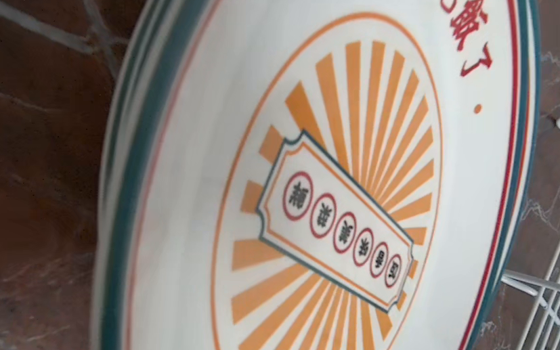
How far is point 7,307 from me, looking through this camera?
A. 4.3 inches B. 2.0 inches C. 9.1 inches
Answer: A
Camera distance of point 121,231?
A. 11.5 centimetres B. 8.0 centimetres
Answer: B
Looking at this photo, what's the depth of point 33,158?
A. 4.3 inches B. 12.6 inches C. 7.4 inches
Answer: A
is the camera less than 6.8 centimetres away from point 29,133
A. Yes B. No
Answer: B
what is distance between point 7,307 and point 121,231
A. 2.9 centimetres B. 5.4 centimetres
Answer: B
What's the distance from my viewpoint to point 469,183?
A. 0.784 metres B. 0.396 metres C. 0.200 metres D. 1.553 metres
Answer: C
